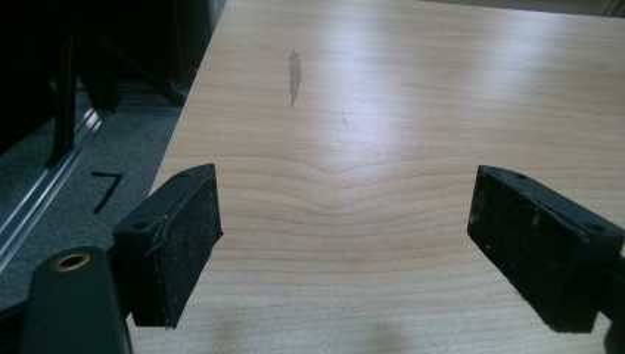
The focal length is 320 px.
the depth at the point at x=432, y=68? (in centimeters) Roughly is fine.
About 32cm.

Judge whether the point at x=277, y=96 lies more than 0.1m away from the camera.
Yes.

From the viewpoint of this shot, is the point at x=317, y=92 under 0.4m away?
Yes.

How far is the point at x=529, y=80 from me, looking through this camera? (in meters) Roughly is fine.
Roughly 0.32m.

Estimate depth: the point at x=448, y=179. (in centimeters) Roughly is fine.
It's 21cm away.

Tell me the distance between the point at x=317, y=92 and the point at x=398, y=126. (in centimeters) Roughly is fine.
roughly 8cm

